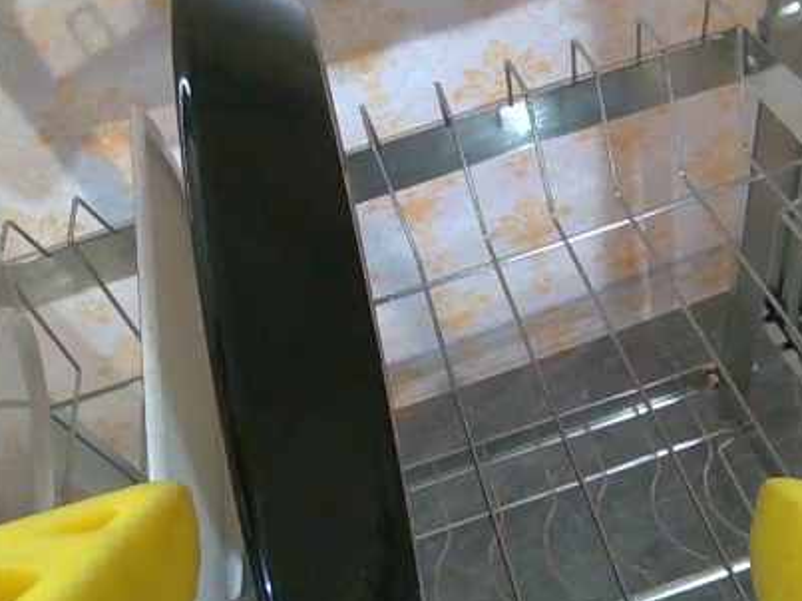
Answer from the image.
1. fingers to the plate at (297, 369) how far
Approx. 0.039 metres.
